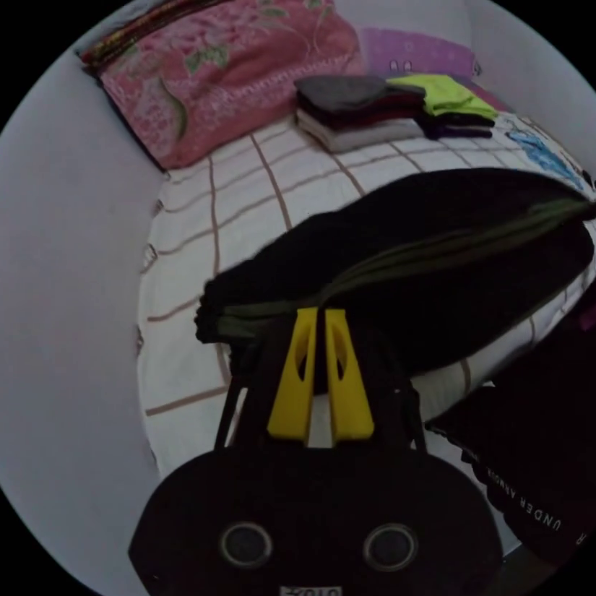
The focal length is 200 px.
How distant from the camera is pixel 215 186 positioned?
65.4 centimetres

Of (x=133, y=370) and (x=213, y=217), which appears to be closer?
(x=133, y=370)

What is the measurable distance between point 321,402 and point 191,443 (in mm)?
284

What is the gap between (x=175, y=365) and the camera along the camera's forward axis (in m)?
0.369

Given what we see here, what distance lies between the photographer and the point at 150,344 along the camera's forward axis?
400mm

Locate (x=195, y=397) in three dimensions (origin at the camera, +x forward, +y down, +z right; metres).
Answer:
(0.346, 0.193, -0.208)

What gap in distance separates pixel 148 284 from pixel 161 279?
4.0 cm

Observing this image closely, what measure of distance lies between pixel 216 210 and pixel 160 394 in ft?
1.740

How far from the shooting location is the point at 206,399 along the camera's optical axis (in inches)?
13.61

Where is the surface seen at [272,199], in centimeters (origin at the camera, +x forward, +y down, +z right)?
(52.8, -27.2, -7.2)

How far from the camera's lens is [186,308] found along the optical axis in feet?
1.437

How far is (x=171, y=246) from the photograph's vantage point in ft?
1.819

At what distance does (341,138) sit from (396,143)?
0.199 metres

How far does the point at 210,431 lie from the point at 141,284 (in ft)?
1.380

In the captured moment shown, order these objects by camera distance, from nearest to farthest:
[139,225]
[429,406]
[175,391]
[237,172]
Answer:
1. [429,406]
2. [175,391]
3. [139,225]
4. [237,172]

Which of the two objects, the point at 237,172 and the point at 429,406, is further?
the point at 237,172

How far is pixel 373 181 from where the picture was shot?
471 mm

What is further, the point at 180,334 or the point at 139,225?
the point at 139,225

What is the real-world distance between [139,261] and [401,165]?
80.3 cm

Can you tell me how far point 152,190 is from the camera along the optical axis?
61.9cm

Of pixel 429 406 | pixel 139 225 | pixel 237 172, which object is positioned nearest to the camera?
pixel 429 406

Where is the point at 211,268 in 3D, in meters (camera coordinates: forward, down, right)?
(0.482, -0.076, -0.217)

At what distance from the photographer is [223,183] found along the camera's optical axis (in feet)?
2.128
